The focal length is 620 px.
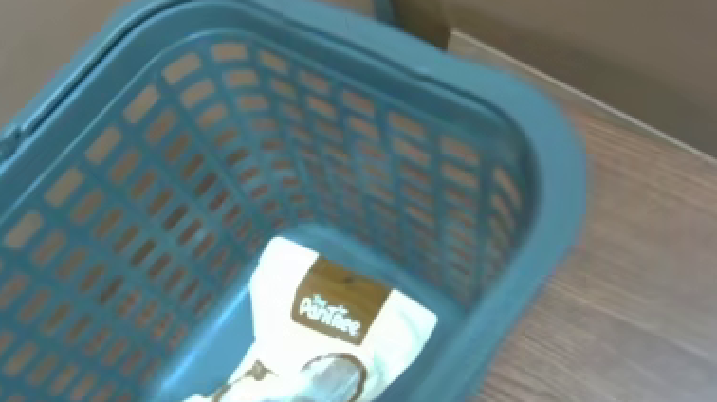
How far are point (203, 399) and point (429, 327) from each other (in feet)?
0.646

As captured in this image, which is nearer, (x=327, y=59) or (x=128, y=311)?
(x=327, y=59)

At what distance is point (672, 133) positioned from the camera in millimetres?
588

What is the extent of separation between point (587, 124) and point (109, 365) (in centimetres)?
48.2

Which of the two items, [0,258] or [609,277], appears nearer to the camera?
[0,258]

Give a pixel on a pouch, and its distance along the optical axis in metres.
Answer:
[308, 376], 0.474 metres

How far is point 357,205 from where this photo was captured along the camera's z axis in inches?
18.83

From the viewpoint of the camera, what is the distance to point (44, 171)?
366mm

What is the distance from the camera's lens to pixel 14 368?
404mm

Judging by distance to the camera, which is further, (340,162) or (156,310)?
(156,310)

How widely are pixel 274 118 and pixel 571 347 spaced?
0.299 metres

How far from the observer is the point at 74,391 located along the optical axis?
1.490 feet

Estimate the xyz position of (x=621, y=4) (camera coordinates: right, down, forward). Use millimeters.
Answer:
(216, -160, 524)

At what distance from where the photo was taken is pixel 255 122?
0.458 m

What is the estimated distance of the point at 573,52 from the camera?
1.986 ft

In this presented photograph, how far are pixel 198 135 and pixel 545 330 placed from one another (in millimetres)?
318

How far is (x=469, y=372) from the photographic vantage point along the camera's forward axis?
0.738 feet

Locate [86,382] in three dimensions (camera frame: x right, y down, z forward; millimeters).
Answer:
(-210, 140, 459)

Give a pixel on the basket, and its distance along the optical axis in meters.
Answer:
(533, 160), 0.265 meters
